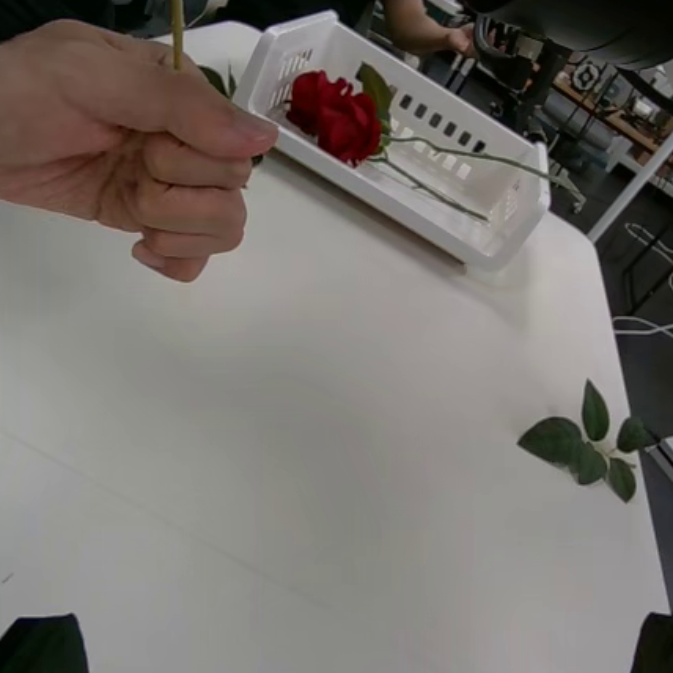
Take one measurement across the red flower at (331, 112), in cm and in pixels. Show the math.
Real size ≈ 12.6 cm
Endpoints: (292, 88), (378, 143)
Apparent size = √((378 − 292)² + (143 − 88)²) = 102 px
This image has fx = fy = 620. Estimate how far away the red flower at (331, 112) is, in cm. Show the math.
Depth = focal length × real size / apparent size = 620 × 12.6 / 102 = 76.6 cm
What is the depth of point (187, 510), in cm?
34.6
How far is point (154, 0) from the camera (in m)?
2.493
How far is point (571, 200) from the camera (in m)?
4.027
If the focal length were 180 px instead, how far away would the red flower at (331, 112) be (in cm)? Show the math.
Depth = focal length × real size / apparent size = 180 × 12.6 / 102 = 22.2 cm
